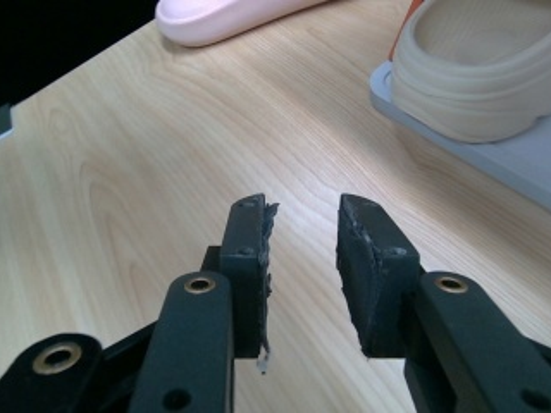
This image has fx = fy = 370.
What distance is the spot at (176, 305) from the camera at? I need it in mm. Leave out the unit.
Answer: 65
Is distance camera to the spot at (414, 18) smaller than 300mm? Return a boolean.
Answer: True
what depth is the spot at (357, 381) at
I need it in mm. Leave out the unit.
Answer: 173
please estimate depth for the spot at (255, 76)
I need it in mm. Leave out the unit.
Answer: 309
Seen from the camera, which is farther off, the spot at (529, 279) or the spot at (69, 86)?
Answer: spot at (69, 86)
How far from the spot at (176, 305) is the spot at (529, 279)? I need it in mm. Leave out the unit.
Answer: 180
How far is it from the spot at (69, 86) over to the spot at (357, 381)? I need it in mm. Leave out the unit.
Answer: 376
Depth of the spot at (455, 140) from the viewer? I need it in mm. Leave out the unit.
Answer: 216
